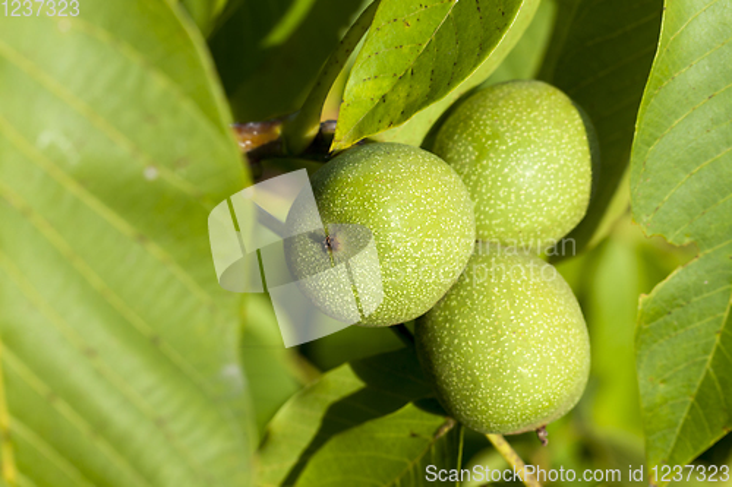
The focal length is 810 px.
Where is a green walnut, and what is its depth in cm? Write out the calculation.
Location: (396, 228)
Edge pixels: (322, 310), (442, 161)
Size in the image = √((442 - 322)² + (310 - 161)²) = 191 px
Real size ≈ 4.2 cm
Depth = focal length × real size / size in the image = 810 × 4.2 / 191 = 17.8 cm
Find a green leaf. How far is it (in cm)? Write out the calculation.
Location: (337, 410)
Edge pixels: (258, 462), (416, 357)
Size in the image = √((416 - 258)² + (462 - 357)²) = 190 px
Real size ≈ 5.6 cm
Depth = focal length × real size / size in the image = 810 × 5.6 / 190 = 23.9 cm
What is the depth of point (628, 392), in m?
0.326
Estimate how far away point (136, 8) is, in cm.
13.0
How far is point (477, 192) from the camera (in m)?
0.199
